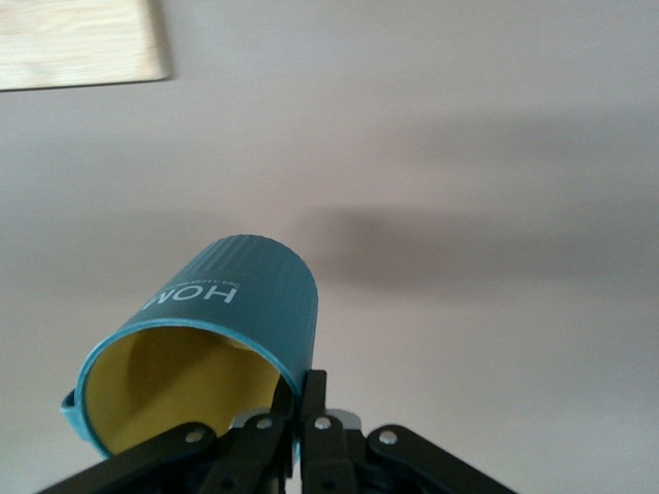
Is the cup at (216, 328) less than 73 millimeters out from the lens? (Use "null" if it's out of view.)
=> No
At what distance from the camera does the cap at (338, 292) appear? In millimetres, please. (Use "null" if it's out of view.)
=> null
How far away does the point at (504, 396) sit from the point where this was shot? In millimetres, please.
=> About 401 millimeters
